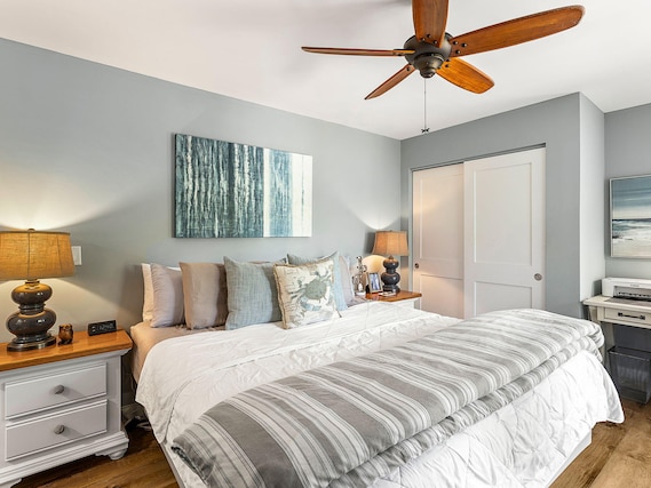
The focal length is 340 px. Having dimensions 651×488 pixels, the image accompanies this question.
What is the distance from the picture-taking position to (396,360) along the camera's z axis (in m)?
1.28

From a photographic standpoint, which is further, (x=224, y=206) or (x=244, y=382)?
(x=224, y=206)

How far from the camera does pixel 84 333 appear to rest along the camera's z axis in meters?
2.16

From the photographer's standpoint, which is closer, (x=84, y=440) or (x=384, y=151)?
(x=84, y=440)

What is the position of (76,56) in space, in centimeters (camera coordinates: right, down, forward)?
(-159, -120, 219)

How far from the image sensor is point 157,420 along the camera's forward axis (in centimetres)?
145

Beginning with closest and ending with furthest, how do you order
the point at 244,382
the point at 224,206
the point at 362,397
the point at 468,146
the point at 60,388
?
the point at 362,397
the point at 244,382
the point at 60,388
the point at 224,206
the point at 468,146

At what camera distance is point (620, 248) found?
2.99 meters

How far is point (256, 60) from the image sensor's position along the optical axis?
7.24 feet

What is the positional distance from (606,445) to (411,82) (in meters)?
2.72

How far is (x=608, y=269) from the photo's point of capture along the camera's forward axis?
3.09 m

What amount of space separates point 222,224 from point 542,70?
2575 millimetres

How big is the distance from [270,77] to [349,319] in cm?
180

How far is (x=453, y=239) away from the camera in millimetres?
3655

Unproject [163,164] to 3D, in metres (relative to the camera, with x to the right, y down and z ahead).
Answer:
(-1.18, -0.58, 2.49)

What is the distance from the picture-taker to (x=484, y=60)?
7.23 ft

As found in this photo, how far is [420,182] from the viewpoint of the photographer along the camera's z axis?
397cm

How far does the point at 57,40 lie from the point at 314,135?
76.5 inches

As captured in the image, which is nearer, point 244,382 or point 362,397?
point 362,397

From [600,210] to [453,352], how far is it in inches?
105

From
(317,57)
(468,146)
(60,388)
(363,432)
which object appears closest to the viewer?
(363,432)

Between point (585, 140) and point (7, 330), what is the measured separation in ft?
14.0

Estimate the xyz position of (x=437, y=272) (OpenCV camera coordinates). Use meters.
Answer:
(1.27, 0.32, 3.81)
